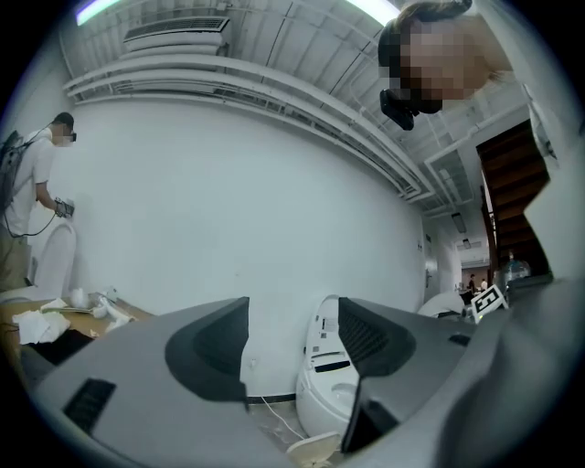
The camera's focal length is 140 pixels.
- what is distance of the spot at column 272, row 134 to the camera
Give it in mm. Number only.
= 1201
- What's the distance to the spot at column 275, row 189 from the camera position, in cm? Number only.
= 107.3
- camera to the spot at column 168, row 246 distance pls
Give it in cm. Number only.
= 70.0
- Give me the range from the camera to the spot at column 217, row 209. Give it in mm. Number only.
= 870
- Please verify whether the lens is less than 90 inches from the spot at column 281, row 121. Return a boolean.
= true
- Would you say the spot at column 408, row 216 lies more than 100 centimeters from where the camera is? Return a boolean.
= true
